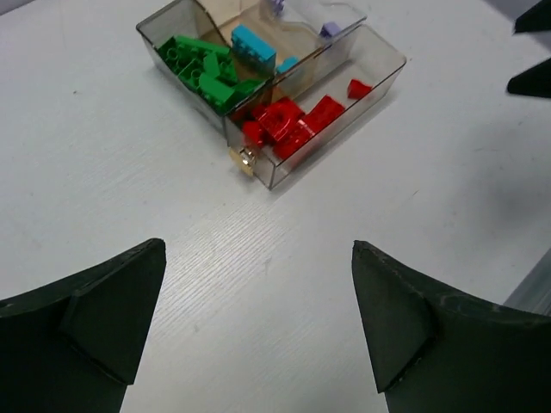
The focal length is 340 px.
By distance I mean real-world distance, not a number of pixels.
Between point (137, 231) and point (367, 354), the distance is 28.0cm.
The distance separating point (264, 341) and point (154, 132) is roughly 27.6cm.
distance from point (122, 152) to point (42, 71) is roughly 16.3cm
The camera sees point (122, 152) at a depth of 40.3cm.
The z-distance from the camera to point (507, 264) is 39.4cm.
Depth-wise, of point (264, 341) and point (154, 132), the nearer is point (264, 341).
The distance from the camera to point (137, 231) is 37.4cm.
